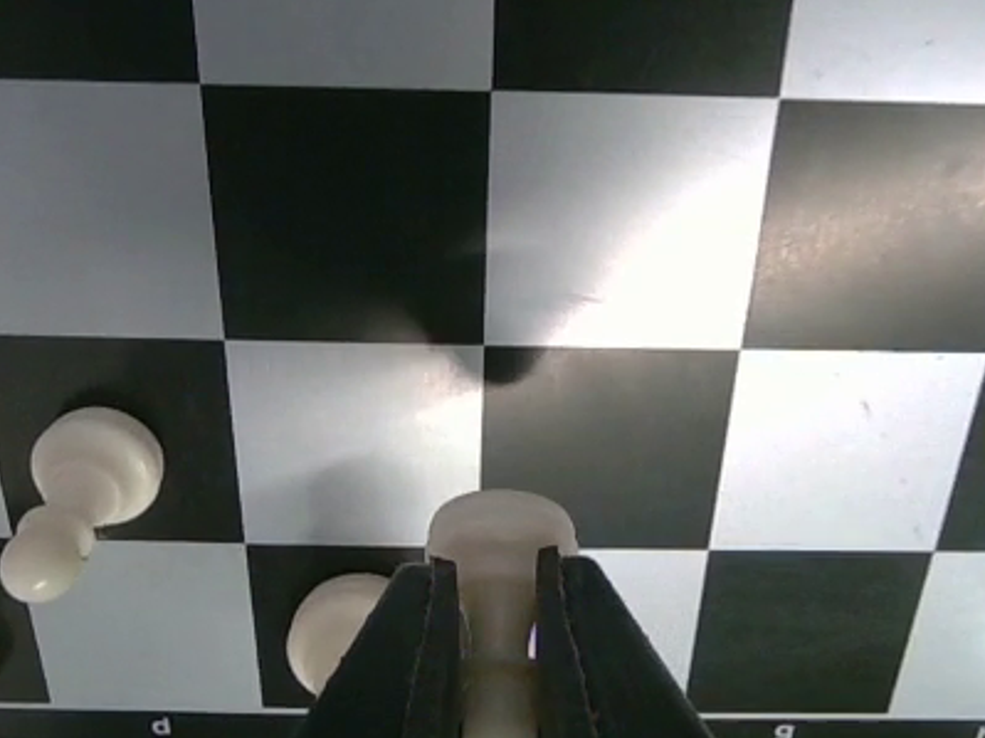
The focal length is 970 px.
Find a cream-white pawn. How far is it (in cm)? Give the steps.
Position in the image: (97, 462)
Edges: (0, 565), (140, 426)
Size in pixels = √((140 − 0)² + (565 − 426)²) = 197 px
Physical size ≈ 2.3 cm
Depth = focal length × physical size ÷ size in pixels = 970 × 2.3 ÷ 197 = 11.3 cm
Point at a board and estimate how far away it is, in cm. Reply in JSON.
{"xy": [689, 104], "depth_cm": 10.6}
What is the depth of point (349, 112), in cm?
10.6
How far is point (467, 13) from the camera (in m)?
0.10
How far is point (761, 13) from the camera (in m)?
0.10
